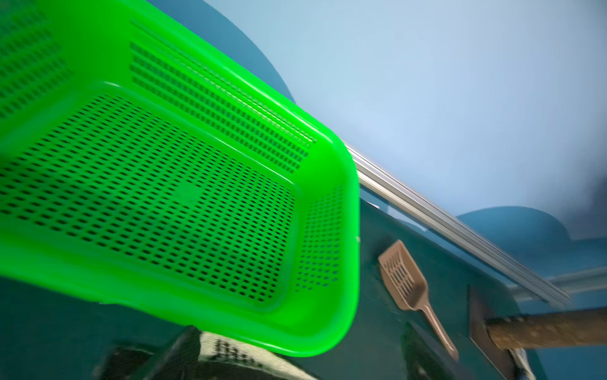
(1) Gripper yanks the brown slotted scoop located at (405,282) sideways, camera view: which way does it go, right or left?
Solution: left
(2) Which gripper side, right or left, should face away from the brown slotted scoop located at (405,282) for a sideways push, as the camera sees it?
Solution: left
